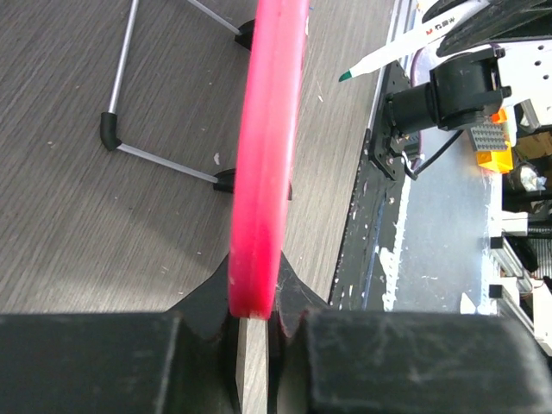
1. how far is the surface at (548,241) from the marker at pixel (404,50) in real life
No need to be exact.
142 inches
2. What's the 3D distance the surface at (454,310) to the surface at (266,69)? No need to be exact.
28 inches
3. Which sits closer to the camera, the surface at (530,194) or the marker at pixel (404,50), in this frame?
the marker at pixel (404,50)
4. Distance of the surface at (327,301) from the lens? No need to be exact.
16 inches
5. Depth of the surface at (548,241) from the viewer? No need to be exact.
121 inches
